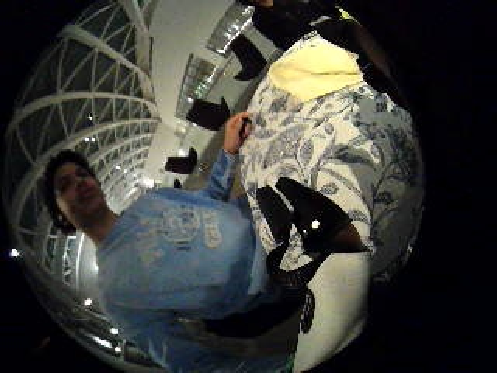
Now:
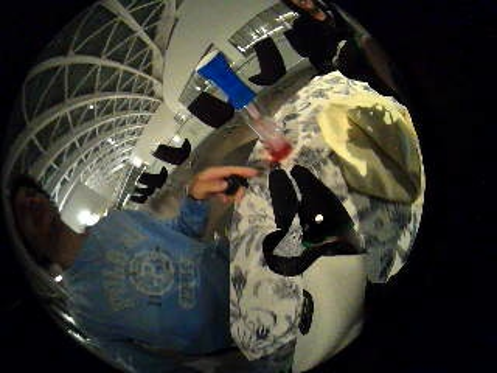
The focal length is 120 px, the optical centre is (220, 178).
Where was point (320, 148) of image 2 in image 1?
[282, 96]
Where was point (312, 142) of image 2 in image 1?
[277, 95]
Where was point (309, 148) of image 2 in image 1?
[276, 99]
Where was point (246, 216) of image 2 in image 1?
[246, 158]
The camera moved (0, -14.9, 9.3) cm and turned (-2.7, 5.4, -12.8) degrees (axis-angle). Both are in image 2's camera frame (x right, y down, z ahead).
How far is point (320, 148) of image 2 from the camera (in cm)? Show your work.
In image 1: (282, 96)
Lens distortion: too large to triangulate
Depth ≈ 19.3 cm
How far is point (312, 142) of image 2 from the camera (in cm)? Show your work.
In image 1: (277, 95)
Lens distortion: too large to triangulate
Depth ≈ 21.4 cm
